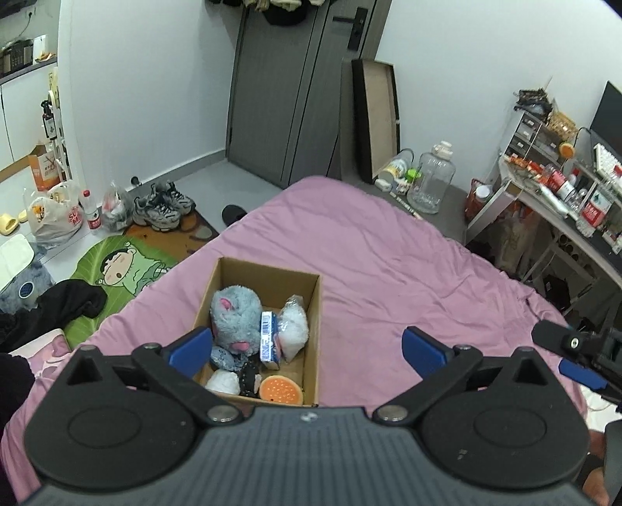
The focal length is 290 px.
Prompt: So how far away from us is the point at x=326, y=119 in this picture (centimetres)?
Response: 121 centimetres.

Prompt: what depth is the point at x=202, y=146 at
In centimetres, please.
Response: It's about 147 centimetres away.

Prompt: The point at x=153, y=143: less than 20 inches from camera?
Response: no

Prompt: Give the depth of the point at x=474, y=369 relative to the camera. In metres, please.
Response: I'd estimate 0.08 metres.

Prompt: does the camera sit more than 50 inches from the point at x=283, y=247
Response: no

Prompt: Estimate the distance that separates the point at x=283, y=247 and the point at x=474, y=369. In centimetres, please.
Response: I'd say 49 centimetres.

